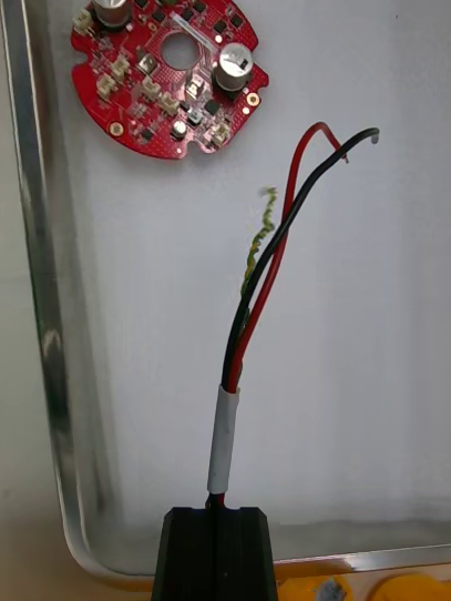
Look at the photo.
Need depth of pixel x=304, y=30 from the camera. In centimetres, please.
Around 22.0 centimetres
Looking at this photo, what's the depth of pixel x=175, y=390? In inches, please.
Around 9.5 inches
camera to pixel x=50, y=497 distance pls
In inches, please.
Around 9.9 inches
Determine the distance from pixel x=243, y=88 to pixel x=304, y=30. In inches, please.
Around 1.7 inches
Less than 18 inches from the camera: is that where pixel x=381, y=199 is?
Yes
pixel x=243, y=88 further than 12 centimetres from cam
Yes
